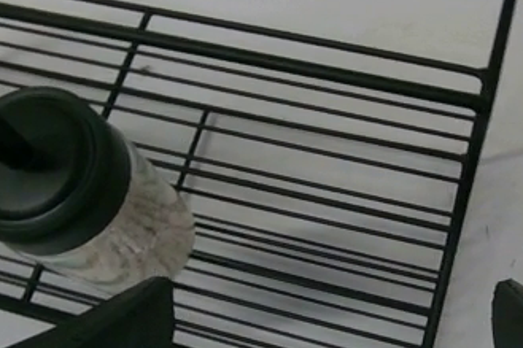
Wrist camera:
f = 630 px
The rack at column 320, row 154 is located 34.8 centimeters from the end effector's fingertips.
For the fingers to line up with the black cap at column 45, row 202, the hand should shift 10.5 centimeters to the left.
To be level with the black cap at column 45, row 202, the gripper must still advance 6.3 centimeters.
